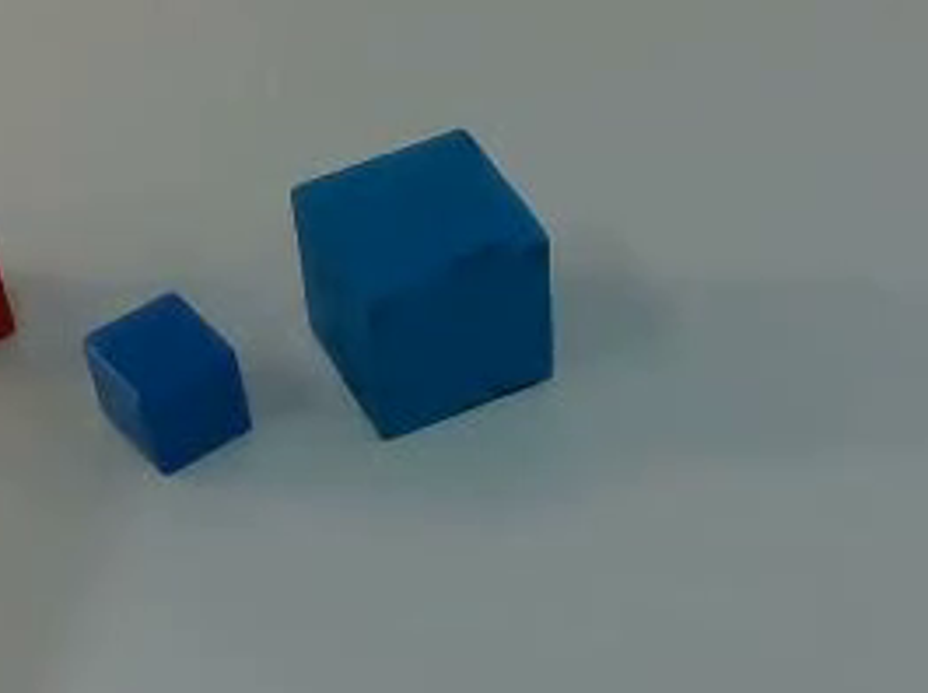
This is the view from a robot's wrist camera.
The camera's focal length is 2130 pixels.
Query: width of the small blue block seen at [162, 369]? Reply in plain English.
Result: Somewhere near 0.037 m.
